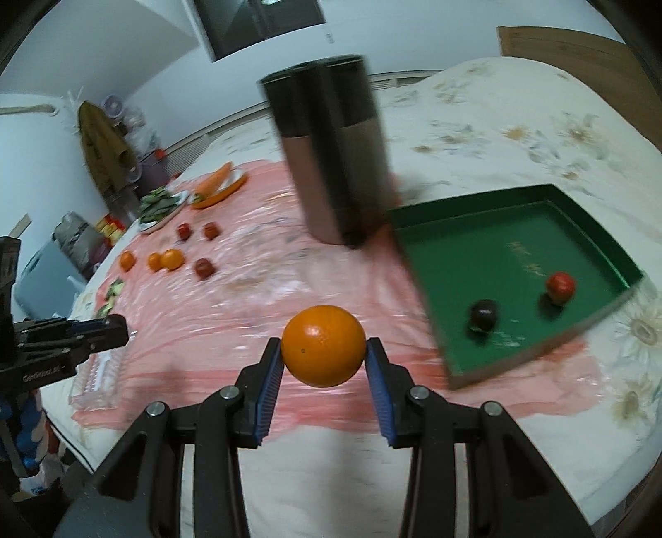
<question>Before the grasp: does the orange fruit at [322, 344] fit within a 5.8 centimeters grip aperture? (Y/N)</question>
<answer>Y</answer>
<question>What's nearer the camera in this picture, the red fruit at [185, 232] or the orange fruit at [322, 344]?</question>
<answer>The orange fruit</answer>
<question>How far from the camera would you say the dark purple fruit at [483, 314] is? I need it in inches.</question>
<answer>About 7.1 inches</answer>
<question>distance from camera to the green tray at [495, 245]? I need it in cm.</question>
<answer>About 25.4 centimeters</answer>
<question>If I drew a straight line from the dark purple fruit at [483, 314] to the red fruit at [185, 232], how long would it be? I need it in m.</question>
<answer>About 0.517 meters</answer>
